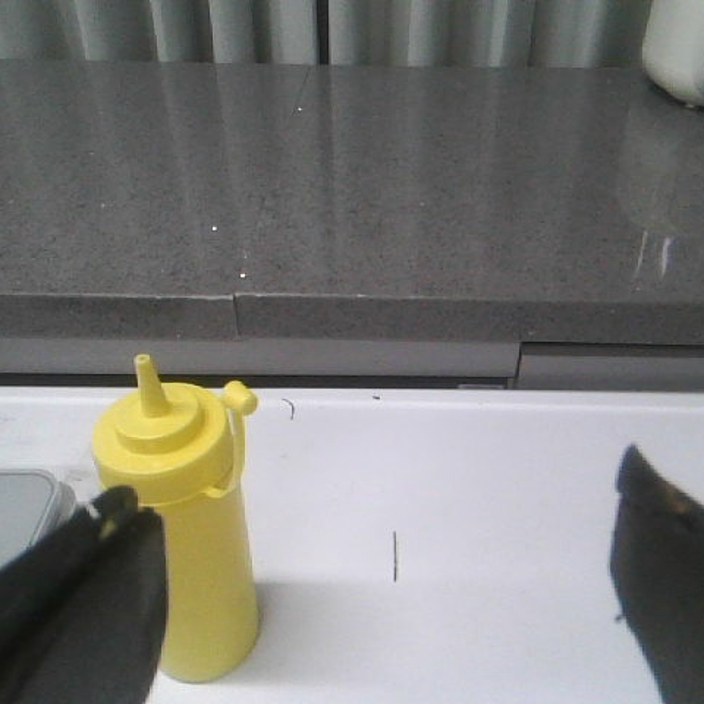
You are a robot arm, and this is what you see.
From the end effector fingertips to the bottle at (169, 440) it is 8.2 inches.
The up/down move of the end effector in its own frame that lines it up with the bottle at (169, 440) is 3.1 inches down.
